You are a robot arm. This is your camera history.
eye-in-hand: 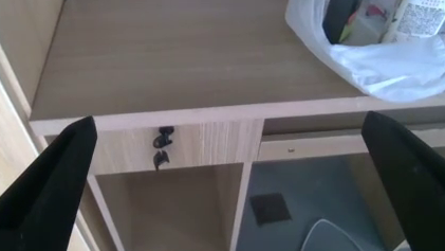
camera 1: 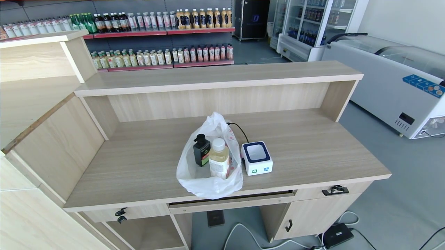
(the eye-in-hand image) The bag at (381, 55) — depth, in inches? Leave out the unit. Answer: 17.1
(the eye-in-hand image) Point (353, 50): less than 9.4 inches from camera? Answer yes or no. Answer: no
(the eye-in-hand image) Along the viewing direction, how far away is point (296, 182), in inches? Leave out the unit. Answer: 46.3
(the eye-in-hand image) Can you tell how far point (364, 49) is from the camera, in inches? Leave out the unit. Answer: 17.1
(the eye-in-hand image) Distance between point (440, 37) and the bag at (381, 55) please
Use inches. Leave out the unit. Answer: 4.0
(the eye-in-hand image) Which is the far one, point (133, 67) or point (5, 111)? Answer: point (133, 67)
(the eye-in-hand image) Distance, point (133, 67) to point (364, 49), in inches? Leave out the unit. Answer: 12.1
